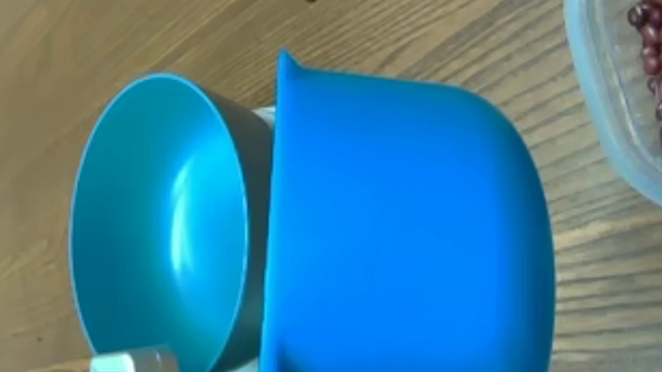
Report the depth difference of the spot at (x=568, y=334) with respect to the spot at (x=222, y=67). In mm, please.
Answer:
-177mm.
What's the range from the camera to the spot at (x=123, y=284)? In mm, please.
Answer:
413mm.
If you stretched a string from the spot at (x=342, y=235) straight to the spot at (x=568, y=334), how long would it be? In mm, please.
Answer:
243mm.
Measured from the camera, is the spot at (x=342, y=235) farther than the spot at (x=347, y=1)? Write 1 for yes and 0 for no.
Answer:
0
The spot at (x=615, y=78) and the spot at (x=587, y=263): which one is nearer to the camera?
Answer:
The spot at (x=615, y=78).
